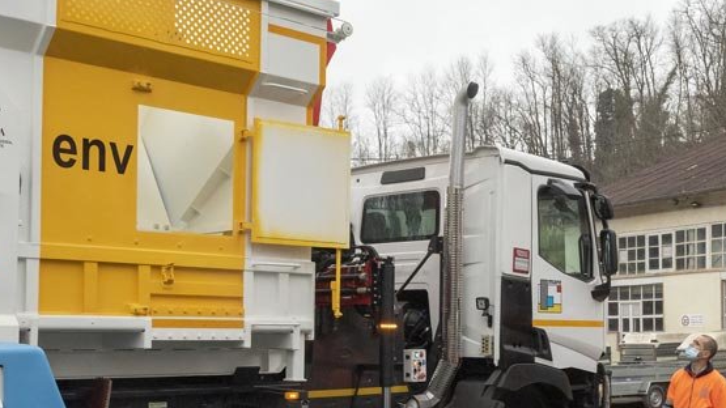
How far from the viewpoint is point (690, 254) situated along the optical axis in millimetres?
24524

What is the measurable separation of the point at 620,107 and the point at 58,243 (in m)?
48.2

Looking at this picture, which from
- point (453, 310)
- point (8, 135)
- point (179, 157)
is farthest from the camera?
point (453, 310)

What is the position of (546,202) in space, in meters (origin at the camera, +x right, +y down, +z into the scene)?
(1.51, -0.02, 8.87)

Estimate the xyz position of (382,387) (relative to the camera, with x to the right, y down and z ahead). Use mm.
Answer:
(135, 1262, 7446)

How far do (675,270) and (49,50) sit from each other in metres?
21.1

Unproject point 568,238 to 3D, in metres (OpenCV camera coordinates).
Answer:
(1.73, 0.29, 9.06)

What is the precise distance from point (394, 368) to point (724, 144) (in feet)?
73.6

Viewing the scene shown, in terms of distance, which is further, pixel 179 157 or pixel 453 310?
pixel 453 310

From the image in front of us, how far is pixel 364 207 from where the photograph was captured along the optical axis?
31.9 feet

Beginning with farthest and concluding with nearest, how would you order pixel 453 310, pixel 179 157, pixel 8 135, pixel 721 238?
pixel 721 238
pixel 453 310
pixel 179 157
pixel 8 135

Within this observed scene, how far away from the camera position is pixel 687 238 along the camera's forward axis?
24628 millimetres

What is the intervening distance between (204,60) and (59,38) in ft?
2.80

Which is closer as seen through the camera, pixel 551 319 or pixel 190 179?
pixel 190 179

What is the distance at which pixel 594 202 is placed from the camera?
923 centimetres

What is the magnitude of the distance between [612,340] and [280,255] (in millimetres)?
20728

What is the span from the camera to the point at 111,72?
6.07 m

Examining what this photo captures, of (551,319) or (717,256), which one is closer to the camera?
(551,319)

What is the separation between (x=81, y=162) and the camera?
5851mm

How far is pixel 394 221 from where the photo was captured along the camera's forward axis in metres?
9.40

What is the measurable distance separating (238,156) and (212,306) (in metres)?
0.91

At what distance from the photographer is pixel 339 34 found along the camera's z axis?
7.20 meters

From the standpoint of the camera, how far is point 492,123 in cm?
5405
